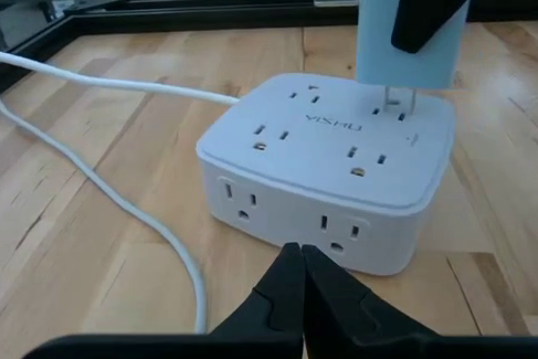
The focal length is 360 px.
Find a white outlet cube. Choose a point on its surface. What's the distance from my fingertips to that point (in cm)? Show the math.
Where the fingertips would meet: at (303, 264), depth ~ 11.0 cm
White outlet cube: at (328, 166), depth ~ 14.8 cm
Ahead = object depth - fingertip depth = 14.8 - 11.0 = 3.8 cm
Right of the fingertips ~ 1.4 cm
Down from the fingertips ~ -3.4 cm
Total distance = sqrt(ahead**2 + right**2 + down**2) = sqrt(3.8**2 + 1.4**2 + (-3.4)**2) = 5.3 cm
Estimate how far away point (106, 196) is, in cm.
21.0
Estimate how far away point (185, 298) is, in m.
0.15
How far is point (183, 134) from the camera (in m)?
0.25
